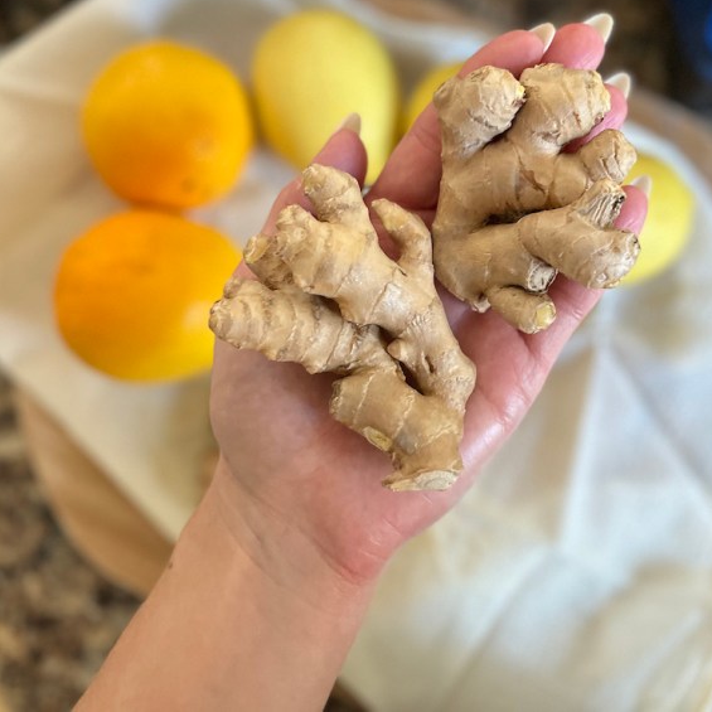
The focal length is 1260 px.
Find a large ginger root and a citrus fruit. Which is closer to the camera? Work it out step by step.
Large ginger root: at (358, 324), depth: about 42.1 cm
Citrus fruit: at (143, 294), depth: about 49.9 cm
Depths: 42.1 < 49.9
Answer: large ginger root
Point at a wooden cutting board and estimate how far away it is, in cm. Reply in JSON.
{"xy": [102, 498], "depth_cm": 56.8}
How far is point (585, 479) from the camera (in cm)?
56.5
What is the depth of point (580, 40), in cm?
44.9
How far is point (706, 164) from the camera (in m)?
0.629
